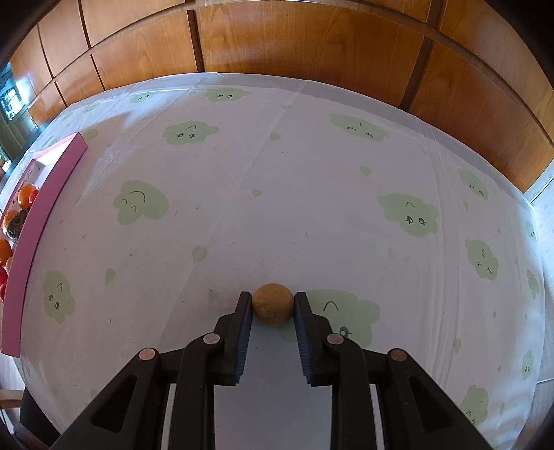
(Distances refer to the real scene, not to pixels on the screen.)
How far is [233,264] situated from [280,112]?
0.592 ft

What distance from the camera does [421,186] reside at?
0.169 m

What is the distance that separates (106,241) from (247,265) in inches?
4.87

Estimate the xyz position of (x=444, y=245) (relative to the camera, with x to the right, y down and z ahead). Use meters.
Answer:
(0.151, 0.004, 0.142)

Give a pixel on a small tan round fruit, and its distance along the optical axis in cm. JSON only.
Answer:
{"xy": [273, 304], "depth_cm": 10.9}

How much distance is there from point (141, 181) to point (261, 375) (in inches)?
7.34

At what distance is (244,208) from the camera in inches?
6.02

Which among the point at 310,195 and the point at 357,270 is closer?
the point at 357,270

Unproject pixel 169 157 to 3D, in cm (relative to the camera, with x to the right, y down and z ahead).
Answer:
(-10.1, -8.2, 17.9)

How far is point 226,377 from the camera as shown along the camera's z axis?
63 millimetres

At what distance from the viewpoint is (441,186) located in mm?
172

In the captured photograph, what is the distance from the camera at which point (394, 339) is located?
112mm

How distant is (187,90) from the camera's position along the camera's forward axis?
24.5 cm

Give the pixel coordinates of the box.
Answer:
(42, 204)

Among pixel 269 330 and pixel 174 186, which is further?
pixel 174 186

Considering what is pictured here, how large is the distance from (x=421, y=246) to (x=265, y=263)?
126 mm

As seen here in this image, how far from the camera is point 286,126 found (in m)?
0.198

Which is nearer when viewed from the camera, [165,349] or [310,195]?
[165,349]

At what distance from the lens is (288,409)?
0.094 m
